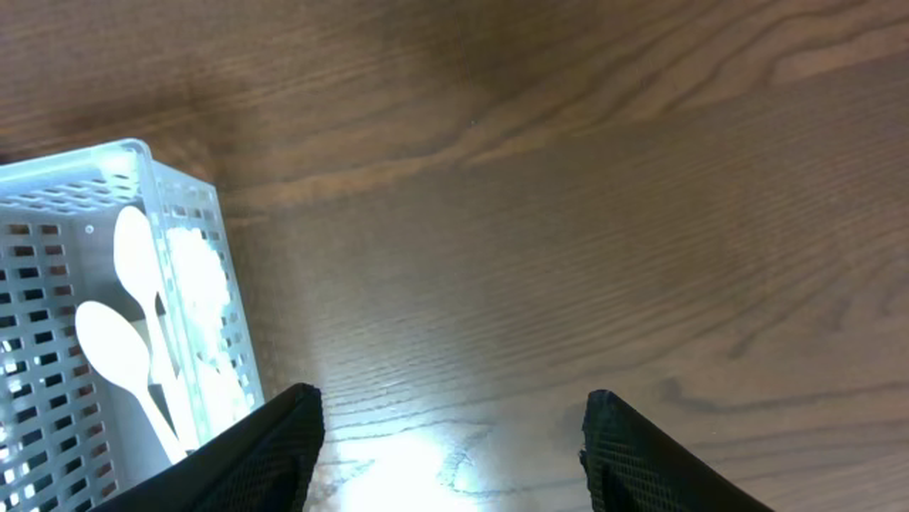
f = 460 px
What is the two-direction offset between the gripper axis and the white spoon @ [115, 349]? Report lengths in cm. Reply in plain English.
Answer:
The sideways and vertical offset from the gripper's axis to the white spoon @ [115, 349] is 21.9 cm to the left and 10.9 cm down.
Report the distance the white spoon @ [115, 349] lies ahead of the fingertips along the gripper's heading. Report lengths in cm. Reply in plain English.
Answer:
Projected onto the approach axis, the distance from the fingertips to the white spoon @ [115, 349] comes to 17.2 cm.
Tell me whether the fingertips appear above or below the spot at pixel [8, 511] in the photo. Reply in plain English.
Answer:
In the photo, the fingertips are above the spot at pixel [8, 511].
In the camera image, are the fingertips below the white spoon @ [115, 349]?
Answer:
Yes.
